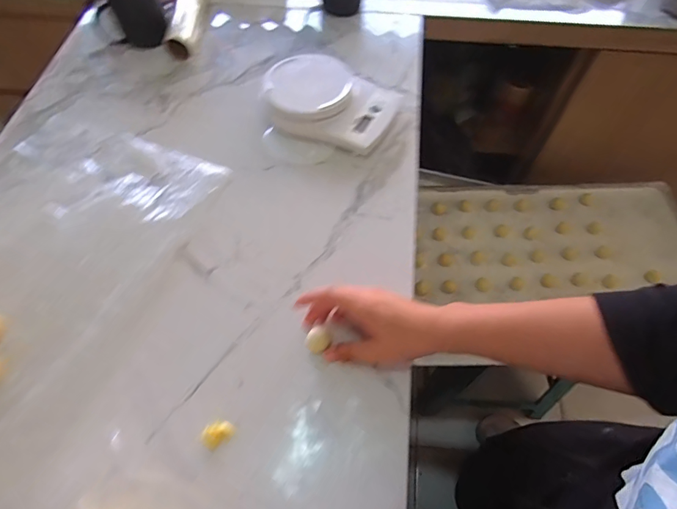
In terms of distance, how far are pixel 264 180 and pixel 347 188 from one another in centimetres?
11.1

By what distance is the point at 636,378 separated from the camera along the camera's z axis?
32.1 cm

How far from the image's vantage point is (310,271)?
1.612 ft

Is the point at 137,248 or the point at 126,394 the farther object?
the point at 137,248

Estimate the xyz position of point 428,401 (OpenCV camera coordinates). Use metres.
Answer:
(0.245, 0.400, 1.151)

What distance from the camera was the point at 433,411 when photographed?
1.147 m

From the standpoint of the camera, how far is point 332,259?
0.502 m

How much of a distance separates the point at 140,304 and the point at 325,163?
291mm

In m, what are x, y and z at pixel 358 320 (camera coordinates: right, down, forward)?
(0.020, 0.066, 0.419)

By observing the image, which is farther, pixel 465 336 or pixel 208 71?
pixel 208 71

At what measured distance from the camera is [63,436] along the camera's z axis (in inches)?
15.15

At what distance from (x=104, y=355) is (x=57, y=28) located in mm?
767

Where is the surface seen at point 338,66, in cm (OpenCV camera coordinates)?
(0.0, -27.8, 62.8)

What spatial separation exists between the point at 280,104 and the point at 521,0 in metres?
0.512

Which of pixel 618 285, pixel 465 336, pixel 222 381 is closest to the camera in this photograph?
pixel 465 336

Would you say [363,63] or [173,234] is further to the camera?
[363,63]

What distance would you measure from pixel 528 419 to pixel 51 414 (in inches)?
42.75

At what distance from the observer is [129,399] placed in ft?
1.360

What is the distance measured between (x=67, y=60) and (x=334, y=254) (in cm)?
54.6

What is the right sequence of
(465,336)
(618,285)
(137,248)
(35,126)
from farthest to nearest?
(618,285) → (35,126) → (137,248) → (465,336)

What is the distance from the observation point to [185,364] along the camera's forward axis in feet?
1.454

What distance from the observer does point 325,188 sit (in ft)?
1.810

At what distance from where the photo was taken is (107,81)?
0.650 meters
